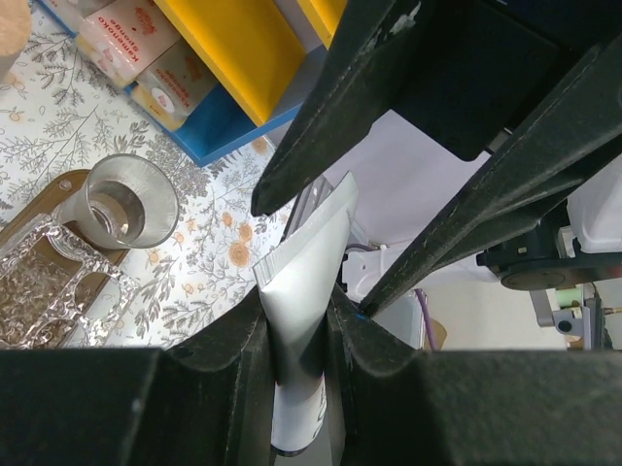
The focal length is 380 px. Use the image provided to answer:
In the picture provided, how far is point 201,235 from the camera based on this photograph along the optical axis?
1.755 ft

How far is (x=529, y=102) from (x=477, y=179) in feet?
0.160

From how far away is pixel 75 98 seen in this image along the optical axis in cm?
43.6

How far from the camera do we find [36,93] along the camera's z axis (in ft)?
1.327

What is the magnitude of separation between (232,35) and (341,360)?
0.483m

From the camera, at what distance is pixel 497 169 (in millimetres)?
93

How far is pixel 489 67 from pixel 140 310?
42.8cm

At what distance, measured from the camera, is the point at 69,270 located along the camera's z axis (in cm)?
36.3

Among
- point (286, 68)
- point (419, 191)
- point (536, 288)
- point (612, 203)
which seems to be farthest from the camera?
point (419, 191)

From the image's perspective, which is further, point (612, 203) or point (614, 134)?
point (612, 203)

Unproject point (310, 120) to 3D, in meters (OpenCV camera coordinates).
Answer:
(0.002, -0.032, 0.105)

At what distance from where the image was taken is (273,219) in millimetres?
666

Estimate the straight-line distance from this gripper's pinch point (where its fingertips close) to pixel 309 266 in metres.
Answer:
0.054

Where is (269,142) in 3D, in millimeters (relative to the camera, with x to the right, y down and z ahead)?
(-64, -178, 720)

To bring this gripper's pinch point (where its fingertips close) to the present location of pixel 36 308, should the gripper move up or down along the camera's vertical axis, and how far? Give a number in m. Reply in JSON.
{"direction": "down", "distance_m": 0.046}

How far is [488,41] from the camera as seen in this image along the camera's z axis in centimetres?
11.8

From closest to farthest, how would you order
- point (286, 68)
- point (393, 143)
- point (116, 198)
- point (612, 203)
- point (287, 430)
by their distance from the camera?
point (287, 430) → point (612, 203) → point (116, 198) → point (286, 68) → point (393, 143)

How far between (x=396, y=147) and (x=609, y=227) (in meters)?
0.445

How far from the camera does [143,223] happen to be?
1.177 ft

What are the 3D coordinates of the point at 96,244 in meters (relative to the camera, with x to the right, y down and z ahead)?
(-0.177, 0.006, 0.324)

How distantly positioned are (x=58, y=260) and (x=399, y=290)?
14.34 inches

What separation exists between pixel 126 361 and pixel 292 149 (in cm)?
8.4

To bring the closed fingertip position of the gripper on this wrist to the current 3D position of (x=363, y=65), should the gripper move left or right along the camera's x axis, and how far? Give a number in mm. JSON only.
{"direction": "right", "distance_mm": 18}

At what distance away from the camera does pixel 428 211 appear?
2.725 ft

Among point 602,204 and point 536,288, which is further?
point 536,288

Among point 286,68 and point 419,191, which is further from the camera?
point 419,191

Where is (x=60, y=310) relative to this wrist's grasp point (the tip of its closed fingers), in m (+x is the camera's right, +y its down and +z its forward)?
(-0.183, 0.038, 0.137)
